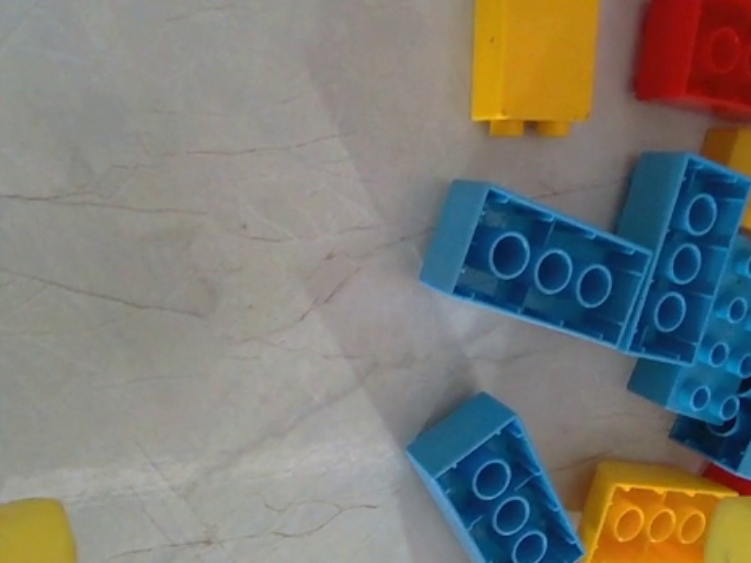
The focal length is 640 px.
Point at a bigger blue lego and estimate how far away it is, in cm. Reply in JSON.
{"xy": [481, 471], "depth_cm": 19.6}
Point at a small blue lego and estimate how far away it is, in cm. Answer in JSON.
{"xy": [687, 201], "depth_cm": 19.6}
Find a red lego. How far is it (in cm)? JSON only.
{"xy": [737, 55], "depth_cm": 19.0}
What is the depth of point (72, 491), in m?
0.164
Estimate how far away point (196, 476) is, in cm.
17.6
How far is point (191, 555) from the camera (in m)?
0.181
